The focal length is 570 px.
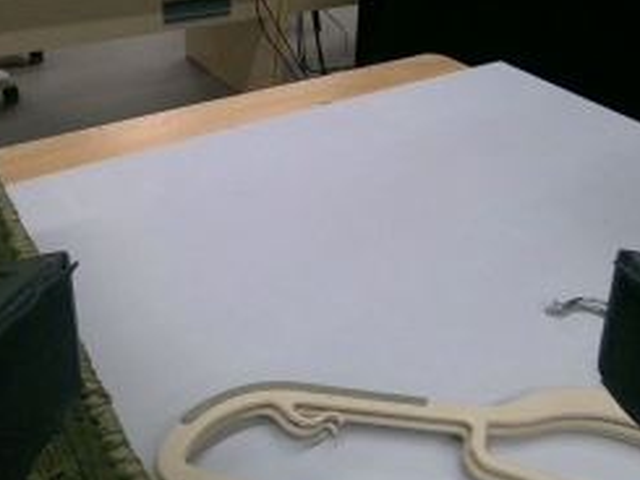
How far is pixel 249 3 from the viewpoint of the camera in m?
1.637

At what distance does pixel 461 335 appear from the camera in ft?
1.134

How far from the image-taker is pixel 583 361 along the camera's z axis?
34.0cm

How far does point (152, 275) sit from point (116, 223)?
0.062 meters

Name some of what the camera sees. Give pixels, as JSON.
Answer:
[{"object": "hanger", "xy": [406, 439]}]

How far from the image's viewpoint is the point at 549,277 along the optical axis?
400 millimetres

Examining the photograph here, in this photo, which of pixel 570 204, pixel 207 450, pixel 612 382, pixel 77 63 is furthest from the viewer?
pixel 77 63

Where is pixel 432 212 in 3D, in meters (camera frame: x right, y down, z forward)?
(0.085, -0.021, 0.445)

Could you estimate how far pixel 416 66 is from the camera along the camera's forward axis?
73.8cm

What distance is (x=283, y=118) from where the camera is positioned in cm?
54.5

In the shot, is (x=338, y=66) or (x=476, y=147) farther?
(x=338, y=66)

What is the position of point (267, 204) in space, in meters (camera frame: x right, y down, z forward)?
(-0.040, -0.027, 0.428)

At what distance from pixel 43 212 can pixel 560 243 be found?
1.239ft

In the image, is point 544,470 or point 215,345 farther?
point 215,345

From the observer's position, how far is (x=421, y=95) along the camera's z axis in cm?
62.3

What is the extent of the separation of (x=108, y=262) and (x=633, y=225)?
398 millimetres

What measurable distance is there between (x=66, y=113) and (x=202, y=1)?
1.873 feet

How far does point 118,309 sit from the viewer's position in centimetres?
32.7
